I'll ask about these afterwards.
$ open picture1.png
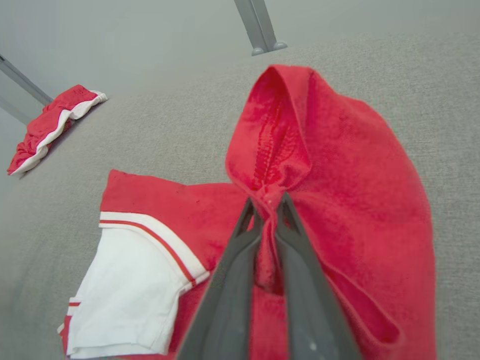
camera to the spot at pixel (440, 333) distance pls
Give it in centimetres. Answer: Depth: 13.2cm.
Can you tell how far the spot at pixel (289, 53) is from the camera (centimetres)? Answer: Roughly 35.8cm from the viewpoint.
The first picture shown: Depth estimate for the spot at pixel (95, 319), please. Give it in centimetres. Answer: Depth: 21.8cm.
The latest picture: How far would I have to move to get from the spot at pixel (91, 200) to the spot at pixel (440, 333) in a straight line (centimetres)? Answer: Approximately 37.9cm.
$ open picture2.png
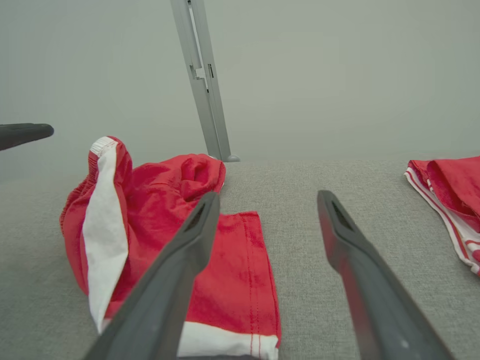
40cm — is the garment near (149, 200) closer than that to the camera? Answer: Yep.
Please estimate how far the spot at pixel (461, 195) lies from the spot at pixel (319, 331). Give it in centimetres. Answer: My estimate is 19.5cm.
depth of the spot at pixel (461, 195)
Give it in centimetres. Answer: 22.5cm.
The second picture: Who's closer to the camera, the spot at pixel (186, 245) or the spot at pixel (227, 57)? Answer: The nearer one is the spot at pixel (186, 245).
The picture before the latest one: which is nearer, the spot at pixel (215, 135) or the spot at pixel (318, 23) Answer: The spot at pixel (215, 135) sits closer.
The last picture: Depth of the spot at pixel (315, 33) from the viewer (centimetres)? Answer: About 55.3cm from the camera.
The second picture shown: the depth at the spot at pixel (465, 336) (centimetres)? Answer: 15.1cm, roughly.
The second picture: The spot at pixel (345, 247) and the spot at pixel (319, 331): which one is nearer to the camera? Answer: Closer: the spot at pixel (345, 247)
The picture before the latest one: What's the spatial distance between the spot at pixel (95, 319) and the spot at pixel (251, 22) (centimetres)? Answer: Best guess: 69.1cm.
